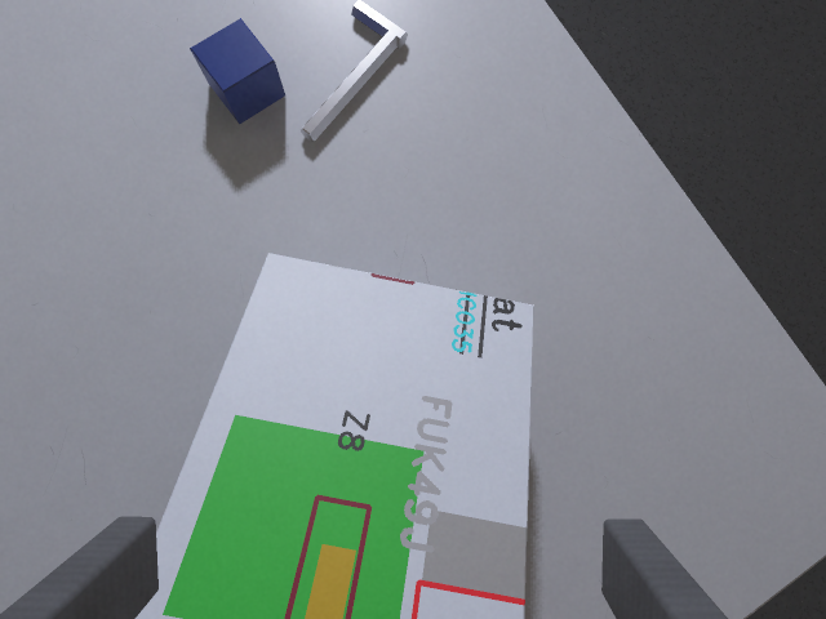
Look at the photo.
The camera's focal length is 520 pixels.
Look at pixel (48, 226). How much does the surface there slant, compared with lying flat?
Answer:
Around 0 deg.
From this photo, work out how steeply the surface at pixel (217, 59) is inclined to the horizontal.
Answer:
Around 0 deg.
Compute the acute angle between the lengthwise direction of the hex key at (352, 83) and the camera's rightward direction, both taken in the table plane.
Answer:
Around 53 deg.
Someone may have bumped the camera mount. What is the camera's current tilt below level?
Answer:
Around 79 deg.
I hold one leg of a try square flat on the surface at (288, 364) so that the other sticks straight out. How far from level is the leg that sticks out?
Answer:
Around 68 deg.
